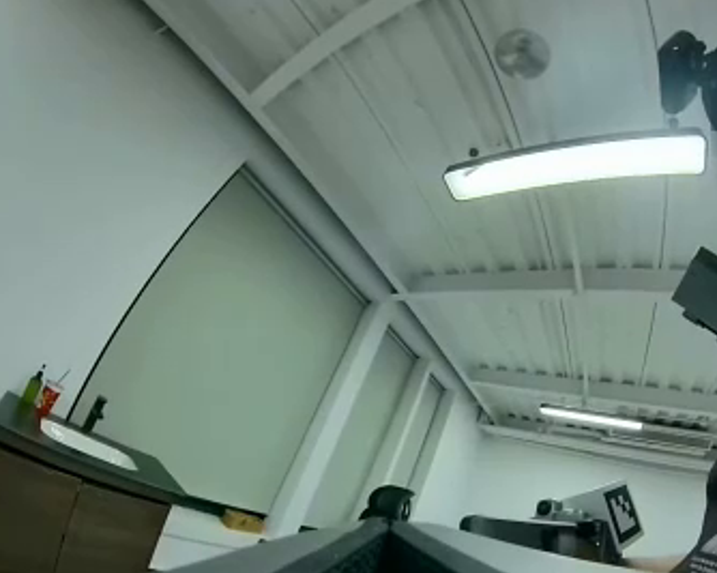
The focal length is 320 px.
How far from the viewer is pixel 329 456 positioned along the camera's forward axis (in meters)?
2.25

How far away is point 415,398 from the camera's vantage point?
3151 millimetres

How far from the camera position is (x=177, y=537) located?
1303mm

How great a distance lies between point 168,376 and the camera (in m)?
1.66

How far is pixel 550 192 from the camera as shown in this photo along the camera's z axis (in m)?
1.72

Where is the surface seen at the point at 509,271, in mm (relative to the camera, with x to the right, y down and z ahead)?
(1127, -146, 2328)

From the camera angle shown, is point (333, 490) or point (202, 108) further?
point (333, 490)

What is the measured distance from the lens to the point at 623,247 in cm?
170.8

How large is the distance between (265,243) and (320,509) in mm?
2192

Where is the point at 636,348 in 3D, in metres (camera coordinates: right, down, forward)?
(2.406, 0.417, 2.229)

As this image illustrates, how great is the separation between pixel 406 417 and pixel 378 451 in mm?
450

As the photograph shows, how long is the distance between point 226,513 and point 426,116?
2694 millimetres

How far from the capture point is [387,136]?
1.93 metres

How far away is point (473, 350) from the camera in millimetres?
3489

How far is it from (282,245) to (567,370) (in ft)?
9.94

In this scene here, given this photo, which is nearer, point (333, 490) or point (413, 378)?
point (333, 490)

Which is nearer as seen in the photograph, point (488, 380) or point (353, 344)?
point (353, 344)

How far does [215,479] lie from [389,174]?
7.453 feet

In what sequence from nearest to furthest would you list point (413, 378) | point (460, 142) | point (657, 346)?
point (460, 142)
point (657, 346)
point (413, 378)

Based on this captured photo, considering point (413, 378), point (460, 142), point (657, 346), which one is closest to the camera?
point (460, 142)

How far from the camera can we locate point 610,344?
236.4 centimetres

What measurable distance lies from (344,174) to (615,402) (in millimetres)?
3292

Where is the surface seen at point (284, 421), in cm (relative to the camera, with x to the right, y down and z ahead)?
(-55.1, 95.6, 217.5)
